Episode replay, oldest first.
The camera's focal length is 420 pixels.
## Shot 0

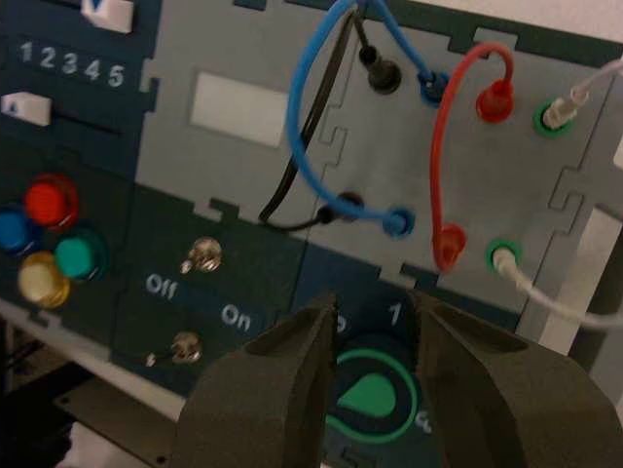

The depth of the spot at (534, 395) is seven centimetres.
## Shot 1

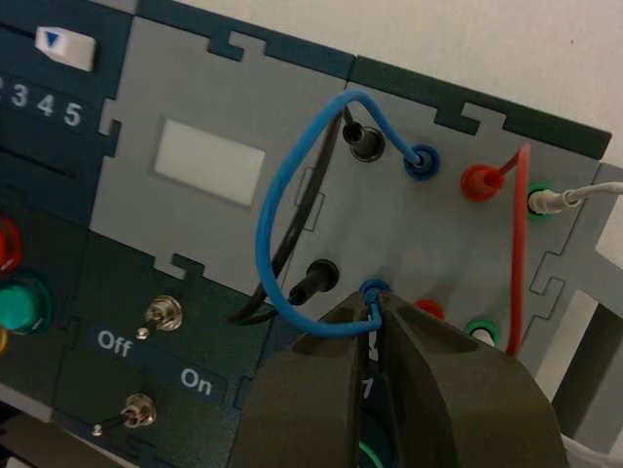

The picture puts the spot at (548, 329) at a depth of fifteen centimetres.
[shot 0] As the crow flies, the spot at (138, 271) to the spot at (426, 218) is sixteen centimetres.
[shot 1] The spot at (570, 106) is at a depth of twenty-two centimetres.
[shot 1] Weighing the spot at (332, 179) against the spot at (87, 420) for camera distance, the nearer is the spot at (332, 179).
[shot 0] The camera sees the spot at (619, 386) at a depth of sixteen centimetres.
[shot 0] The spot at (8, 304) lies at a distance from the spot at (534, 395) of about thirty-one centimetres.
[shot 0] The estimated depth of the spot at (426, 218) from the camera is seventeen centimetres.
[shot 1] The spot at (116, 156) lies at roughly twenty centimetres from the camera.
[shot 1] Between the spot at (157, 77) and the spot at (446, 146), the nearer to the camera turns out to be the spot at (446, 146).
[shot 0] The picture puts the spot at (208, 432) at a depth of seven centimetres.
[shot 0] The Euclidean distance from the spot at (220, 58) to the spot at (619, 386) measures twenty-three centimetres.
